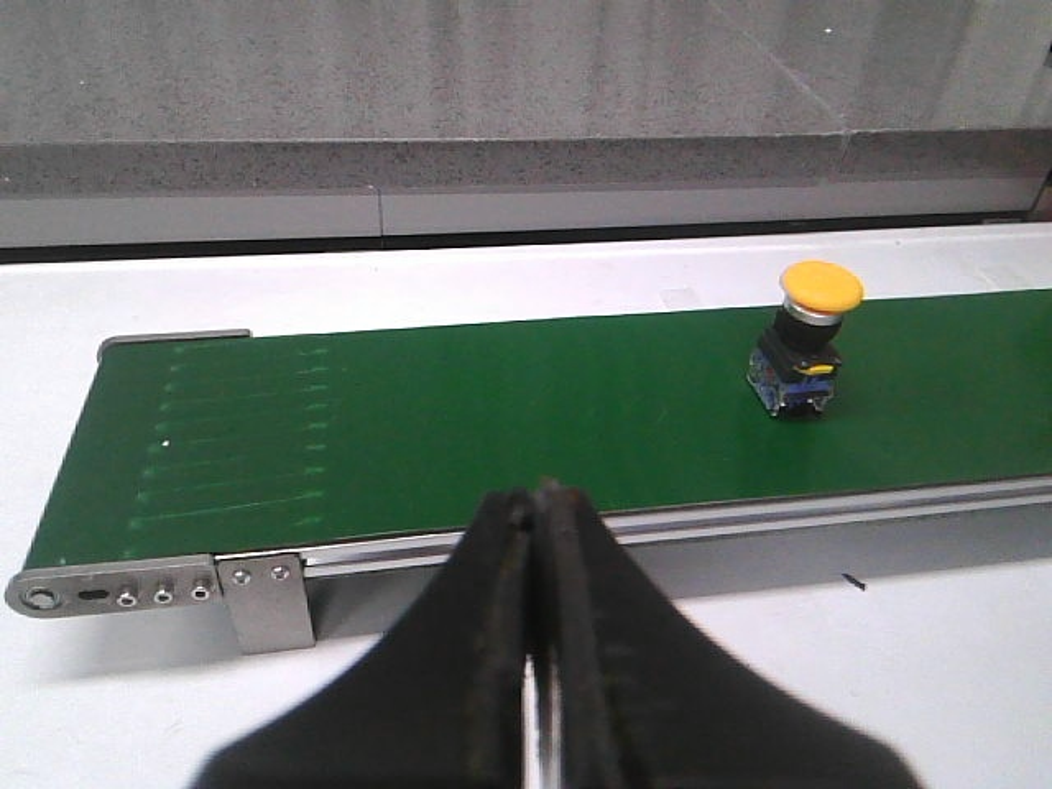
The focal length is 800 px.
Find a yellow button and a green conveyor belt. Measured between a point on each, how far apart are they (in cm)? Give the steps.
Yellow button: pixel (819, 286), depth ≈ 37.3 cm
Green conveyor belt: pixel (272, 442), depth ≈ 38.9 cm
Offset across the image ≈ 26.8 cm
Depth offset = 38.9 − 37.3 = 1.6 cm
Distance = √(offset across the image² + depth offset²) = √(26.8² + 1.6²) = 26.8 cm
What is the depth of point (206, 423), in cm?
39.7
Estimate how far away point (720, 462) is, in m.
0.39
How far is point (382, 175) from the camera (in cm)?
61.2
